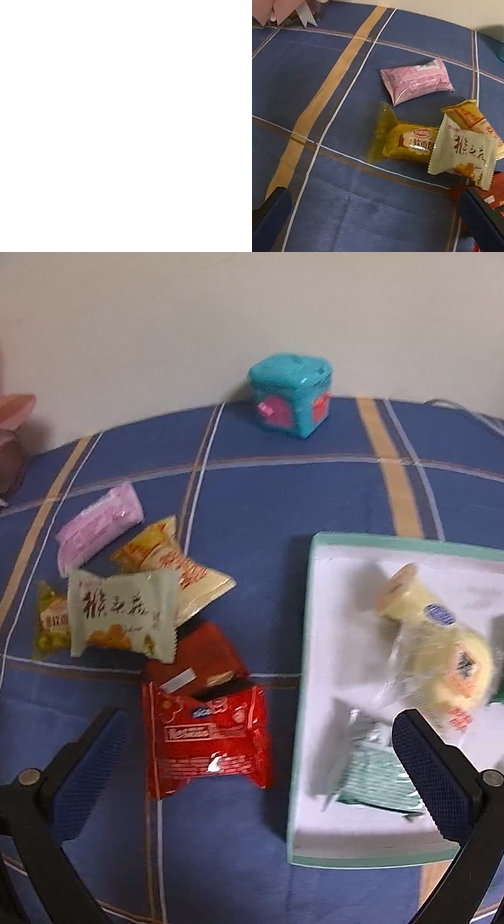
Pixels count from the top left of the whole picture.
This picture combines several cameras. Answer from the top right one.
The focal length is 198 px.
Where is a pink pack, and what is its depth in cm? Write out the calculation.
Location: (417, 80)
Endpoints: (413, 65), (420, 96)
Span in the image = sqrt((420 - 413)^2 + (96 - 65)^2) = 32 px
Real span ≈ 4.7 cm
Distance = focal length * real span / span in the image = 198 * 4.7 / 32 = 29.1 cm
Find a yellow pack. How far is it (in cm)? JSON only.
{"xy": [407, 141], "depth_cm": 21.1}
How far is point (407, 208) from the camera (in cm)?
22.3
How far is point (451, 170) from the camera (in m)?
0.198
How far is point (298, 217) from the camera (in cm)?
21.4
